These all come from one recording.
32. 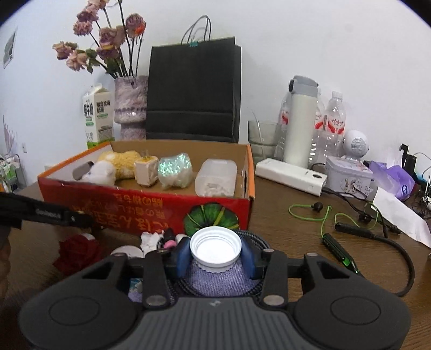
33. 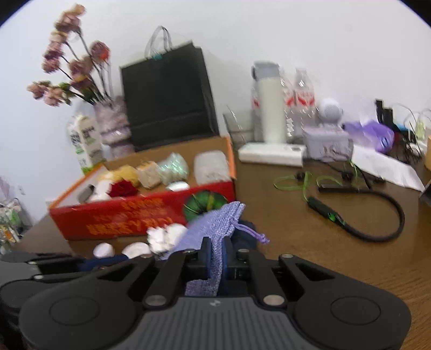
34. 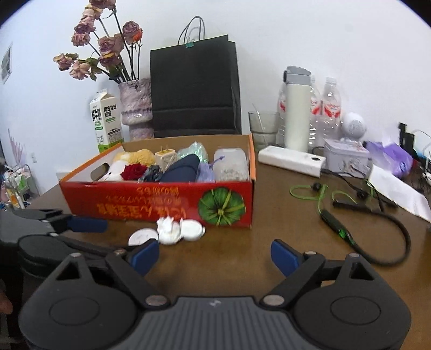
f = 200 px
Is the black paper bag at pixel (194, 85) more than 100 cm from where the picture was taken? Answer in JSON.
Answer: {"value": false}
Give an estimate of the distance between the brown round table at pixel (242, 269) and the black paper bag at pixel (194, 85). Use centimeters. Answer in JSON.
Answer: {"value_cm": 48.6}
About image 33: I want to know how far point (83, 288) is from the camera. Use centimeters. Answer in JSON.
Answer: {"value_cm": 5.4}
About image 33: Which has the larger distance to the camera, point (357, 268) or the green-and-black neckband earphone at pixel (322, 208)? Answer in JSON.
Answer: {"value": "green-and-black neckband earphone at pixel (322, 208)"}
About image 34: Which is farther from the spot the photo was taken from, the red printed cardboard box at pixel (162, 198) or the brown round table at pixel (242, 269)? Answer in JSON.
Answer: {"value": "red printed cardboard box"}
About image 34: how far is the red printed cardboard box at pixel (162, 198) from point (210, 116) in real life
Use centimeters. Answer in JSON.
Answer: {"value_cm": 35.4}
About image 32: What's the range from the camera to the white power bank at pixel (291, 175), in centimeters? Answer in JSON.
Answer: {"value_cm": 38.6}
